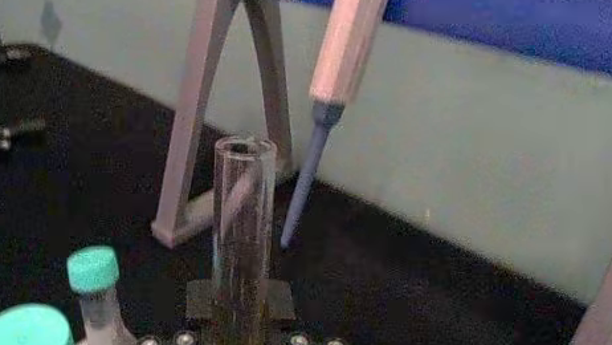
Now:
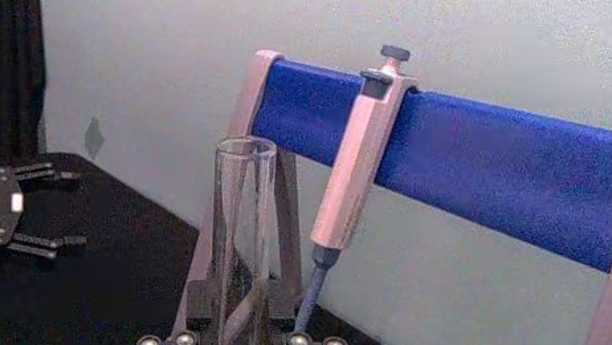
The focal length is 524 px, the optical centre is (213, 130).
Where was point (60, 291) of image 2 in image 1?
[20, 186]
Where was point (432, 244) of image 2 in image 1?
[436, 103]
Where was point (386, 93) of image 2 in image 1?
out of view
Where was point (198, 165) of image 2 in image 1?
[165, 40]
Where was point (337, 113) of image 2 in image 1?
out of view
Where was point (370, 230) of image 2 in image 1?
[364, 93]
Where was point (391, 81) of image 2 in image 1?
out of view
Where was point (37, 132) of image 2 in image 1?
out of view
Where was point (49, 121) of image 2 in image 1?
out of view
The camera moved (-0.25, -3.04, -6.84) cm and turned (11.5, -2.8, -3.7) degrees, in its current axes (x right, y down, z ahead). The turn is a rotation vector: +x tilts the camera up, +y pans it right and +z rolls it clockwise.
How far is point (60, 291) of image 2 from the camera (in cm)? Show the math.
In image 1: (20, 186)
Lens distortion: small
Without the rotation = (20, 186) rotated by (-11.5, 2.8, 3.7) degrees = (35, 282)
Shift in x = 35 - 60 = -25 px
Pixels from centre = 35 - 213 = -178 px
Depth = (focal length × move right - pixels from centre × move ahead) / shift = (524 × (-0.25) - (-178) × (-6.84)) / (-25) = (-131 - 1217.52) / (-25) = -1348.52 / (-25) = 53.9 cm
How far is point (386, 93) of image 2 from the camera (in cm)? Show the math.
In image 1: out of view, so can't triangulate
Estimated depth ≈ 32.4 cm
